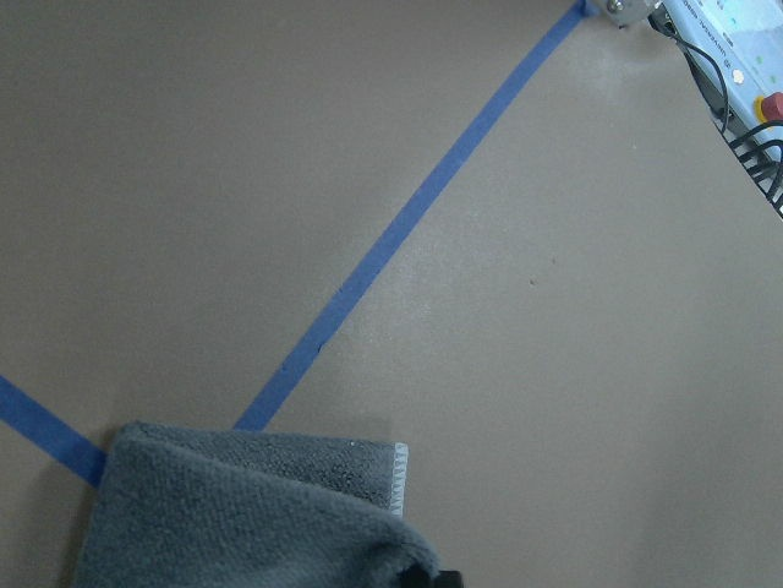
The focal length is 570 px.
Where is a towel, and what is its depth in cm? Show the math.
Location: (200, 508)
Opposite edges: (96, 505), (400, 505)
Span in pixels = 400 - 96 = 304 px
Real span ≈ 10.6 cm
Depth = focal length × real span / span in pixels = 570 × 10.6 / 304 = 19.9 cm
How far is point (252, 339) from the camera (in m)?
0.22
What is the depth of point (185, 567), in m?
0.18
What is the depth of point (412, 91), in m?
0.28
